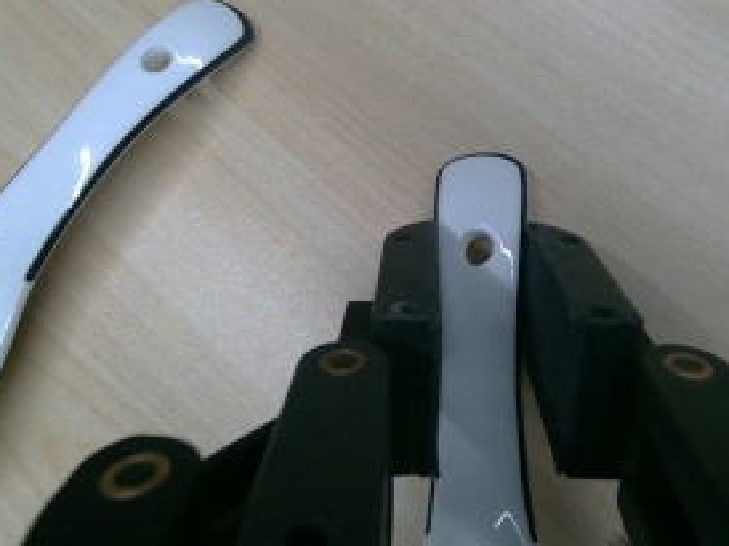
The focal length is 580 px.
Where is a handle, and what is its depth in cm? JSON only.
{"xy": [200, 33], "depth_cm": 12.1}
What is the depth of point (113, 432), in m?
0.118
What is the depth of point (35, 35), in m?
0.134
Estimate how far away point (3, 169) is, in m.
0.130
